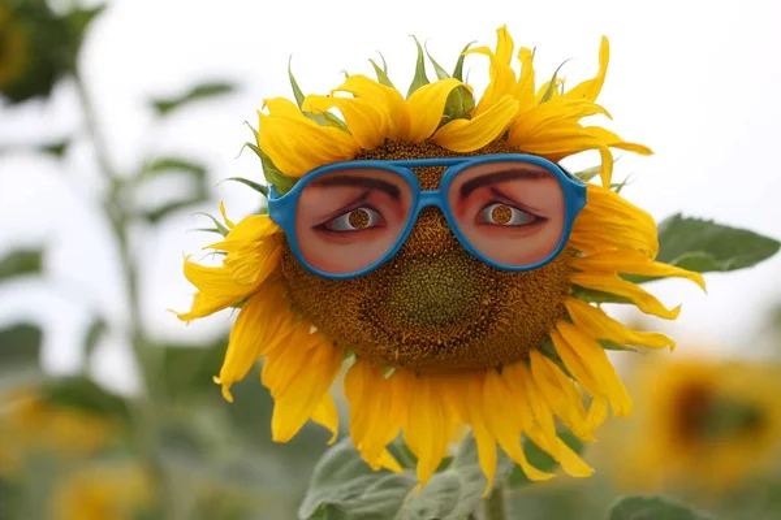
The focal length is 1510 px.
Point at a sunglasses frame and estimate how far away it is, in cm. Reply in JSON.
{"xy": [424, 200], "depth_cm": 67.5}
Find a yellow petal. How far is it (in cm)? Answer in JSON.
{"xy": [634, 265], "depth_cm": 71.1}
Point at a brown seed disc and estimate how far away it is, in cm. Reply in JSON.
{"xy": [434, 295], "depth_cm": 69.9}
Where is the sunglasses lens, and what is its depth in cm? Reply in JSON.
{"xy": [509, 211], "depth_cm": 68.0}
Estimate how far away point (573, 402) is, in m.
0.72
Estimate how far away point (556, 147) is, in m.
0.69
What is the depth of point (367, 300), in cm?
70.5
